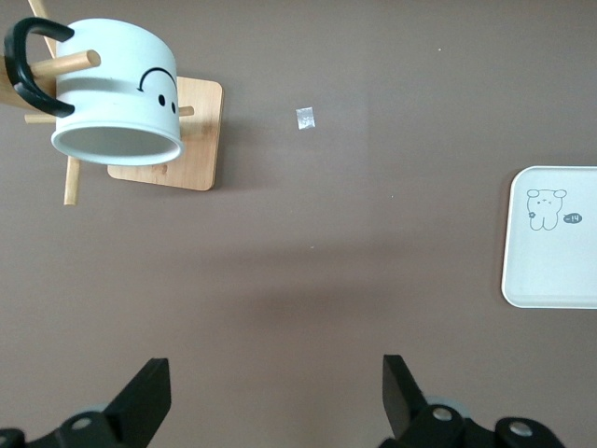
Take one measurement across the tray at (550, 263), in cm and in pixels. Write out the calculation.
True span ≈ 22.0 cm
Edges: (549, 166), (549, 307)
Span in the image = 307 - 166 = 141 px
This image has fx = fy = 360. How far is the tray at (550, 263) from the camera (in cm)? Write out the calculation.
Distance from the camera = focal length * true span / span in the image = 360 * 22.0 / 141 = 56.2 cm
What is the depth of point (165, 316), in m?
0.58
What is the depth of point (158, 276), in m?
0.57
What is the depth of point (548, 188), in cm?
54.3
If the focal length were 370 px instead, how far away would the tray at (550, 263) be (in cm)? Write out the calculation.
Distance from the camera = focal length * true span / span in the image = 370 * 22.0 / 141 = 57.7 cm
